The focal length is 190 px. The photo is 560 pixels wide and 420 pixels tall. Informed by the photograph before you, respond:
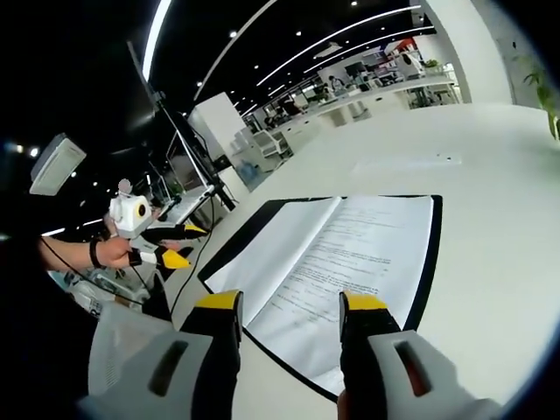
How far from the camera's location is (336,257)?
25.3 centimetres

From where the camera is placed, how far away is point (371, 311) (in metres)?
0.082

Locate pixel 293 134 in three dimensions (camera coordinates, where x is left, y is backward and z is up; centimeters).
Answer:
(-10.0, -280.7, 129.4)

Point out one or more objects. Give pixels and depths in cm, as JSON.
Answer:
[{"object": "printed page", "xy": [351, 262], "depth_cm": 23.5}]

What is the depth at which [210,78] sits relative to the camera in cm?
315.2

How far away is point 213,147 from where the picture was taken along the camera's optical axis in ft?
13.767

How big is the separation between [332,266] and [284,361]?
0.143 metres

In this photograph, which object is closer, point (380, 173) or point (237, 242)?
point (380, 173)

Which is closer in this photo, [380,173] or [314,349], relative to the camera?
[314,349]

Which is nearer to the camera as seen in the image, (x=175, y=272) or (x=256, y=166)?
(x=175, y=272)

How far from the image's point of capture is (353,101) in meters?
1.994

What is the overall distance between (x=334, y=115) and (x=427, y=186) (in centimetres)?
292.5

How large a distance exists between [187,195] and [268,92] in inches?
218.97

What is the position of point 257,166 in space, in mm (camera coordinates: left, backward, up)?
(663, -4000, 1057)

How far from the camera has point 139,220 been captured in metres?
0.262

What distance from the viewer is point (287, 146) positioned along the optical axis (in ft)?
10.766

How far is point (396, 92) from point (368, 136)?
1.755 m

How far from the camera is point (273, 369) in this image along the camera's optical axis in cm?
16.3
